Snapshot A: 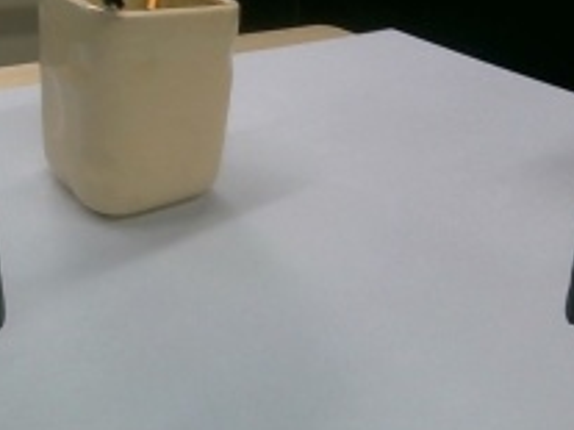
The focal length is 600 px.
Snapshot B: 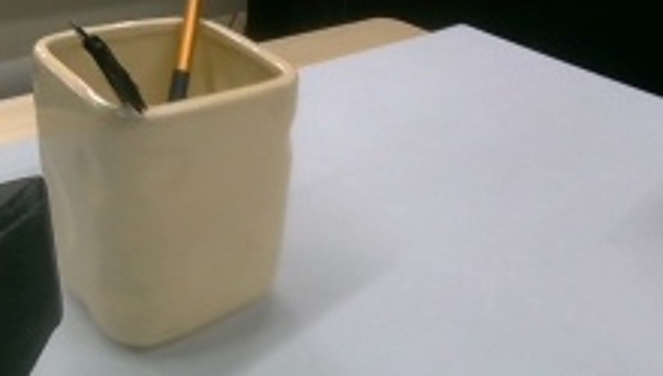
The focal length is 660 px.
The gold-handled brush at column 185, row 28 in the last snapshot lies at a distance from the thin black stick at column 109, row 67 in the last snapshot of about 9.8cm.
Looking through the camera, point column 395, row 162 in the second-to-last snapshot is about 42.3cm away.
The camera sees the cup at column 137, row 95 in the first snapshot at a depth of 26.9cm.
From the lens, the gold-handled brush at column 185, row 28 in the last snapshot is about 27.6cm away.
